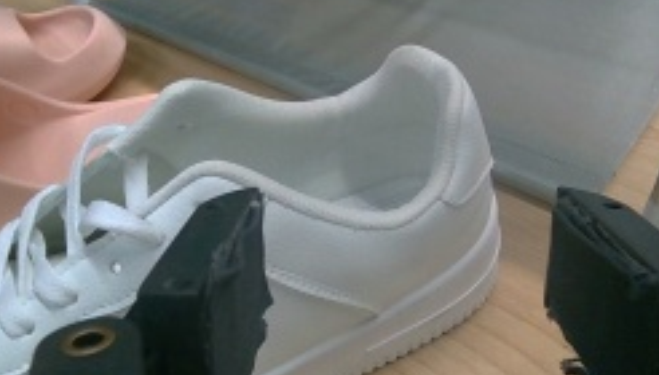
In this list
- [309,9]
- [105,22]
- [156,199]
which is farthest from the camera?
[309,9]

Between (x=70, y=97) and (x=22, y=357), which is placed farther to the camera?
(x=70, y=97)

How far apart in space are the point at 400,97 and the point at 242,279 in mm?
154

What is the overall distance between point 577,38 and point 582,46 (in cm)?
1.0

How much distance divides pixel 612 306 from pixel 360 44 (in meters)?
0.347

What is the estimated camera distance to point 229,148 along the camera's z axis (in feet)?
0.730

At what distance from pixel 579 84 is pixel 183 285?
0.328 m

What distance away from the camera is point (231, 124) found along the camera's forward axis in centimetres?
21.7

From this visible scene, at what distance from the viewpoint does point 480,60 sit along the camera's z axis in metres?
0.374

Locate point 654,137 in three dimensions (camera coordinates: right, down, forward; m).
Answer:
(0.176, -0.027, 0.306)

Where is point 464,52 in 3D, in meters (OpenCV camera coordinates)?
(0.090, -0.090, 0.383)

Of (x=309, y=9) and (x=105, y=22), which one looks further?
(x=309, y=9)

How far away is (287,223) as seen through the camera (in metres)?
0.174

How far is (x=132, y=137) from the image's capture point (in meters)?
0.199

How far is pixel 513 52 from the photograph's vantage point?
377mm

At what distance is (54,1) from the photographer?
517mm

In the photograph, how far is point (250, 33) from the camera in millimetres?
433

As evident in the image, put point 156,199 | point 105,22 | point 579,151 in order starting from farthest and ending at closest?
point 105,22 → point 579,151 → point 156,199

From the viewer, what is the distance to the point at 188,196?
170mm

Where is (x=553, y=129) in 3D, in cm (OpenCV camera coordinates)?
(12.5, -3.2, 31.8)

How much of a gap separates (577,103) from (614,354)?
28.4 centimetres

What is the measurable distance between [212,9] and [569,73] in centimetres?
27.5
